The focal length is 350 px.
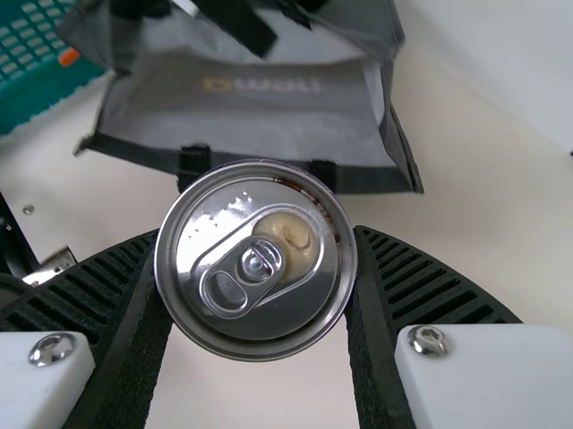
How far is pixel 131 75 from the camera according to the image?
0.279 meters

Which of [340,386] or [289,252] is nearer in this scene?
[289,252]

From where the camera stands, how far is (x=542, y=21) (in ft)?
1.223

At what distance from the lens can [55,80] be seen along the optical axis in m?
0.516

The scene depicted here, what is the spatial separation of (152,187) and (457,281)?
448 millimetres

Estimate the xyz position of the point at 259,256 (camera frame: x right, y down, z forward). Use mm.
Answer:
(-7, 11, 92)

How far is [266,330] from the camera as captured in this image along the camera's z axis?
0.094 metres

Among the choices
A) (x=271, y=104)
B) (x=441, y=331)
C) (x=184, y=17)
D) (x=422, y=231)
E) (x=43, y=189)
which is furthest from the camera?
(x=43, y=189)

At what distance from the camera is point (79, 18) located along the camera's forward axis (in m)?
0.259

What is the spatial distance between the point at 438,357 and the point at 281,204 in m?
0.052

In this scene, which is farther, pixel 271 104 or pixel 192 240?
pixel 271 104

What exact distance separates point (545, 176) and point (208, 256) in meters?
0.490

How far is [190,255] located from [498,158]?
1.552 ft

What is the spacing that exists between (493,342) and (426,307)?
0.017 m

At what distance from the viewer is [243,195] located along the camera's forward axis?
0.313ft

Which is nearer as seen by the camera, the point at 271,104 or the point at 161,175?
the point at 271,104

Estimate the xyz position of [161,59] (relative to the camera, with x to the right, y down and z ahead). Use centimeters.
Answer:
(-10.5, -13.0, 29.3)

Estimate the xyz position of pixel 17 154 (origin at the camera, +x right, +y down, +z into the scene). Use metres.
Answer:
(-0.395, -0.088, 0.510)

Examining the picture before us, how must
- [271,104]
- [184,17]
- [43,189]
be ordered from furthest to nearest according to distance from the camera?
1. [43,189]
2. [271,104]
3. [184,17]

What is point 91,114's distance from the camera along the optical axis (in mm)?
531

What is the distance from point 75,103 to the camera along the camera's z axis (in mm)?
543

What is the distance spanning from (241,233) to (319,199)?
2.3 centimetres

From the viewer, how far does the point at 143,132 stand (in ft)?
0.963
